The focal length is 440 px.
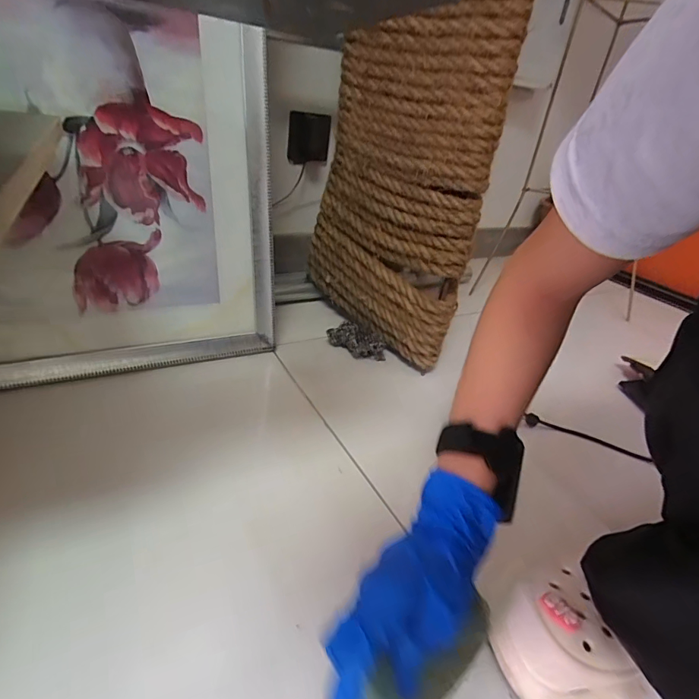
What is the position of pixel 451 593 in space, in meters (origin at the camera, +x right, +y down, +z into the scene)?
(0.065, 0.156, 0.278)

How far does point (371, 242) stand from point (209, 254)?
0.830 feet

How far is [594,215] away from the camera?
0.220m

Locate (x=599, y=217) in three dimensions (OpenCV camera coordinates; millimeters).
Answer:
(126, -66, 219)

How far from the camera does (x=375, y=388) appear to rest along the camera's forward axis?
2.119 feet

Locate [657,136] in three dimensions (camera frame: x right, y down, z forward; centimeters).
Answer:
(12.8, -8.8, 18.0)

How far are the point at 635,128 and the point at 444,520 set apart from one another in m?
0.254

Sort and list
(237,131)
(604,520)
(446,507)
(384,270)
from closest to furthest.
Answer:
(446,507), (604,520), (237,131), (384,270)

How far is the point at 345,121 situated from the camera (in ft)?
2.322

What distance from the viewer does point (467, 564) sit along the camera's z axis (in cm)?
29.2

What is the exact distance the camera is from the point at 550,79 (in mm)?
1028

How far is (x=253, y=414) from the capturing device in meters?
0.581

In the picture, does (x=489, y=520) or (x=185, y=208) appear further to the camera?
(x=185, y=208)

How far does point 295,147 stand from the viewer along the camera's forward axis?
87.4cm

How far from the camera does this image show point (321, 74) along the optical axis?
78.8cm

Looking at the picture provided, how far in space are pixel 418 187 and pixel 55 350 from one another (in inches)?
20.95

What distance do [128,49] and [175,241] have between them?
0.232 meters

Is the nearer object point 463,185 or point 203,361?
point 463,185

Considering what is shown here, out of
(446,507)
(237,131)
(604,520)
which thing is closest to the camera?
(446,507)

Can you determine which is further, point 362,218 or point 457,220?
point 362,218

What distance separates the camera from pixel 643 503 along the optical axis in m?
0.534

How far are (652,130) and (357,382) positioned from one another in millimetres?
513

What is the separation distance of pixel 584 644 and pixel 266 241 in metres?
0.569
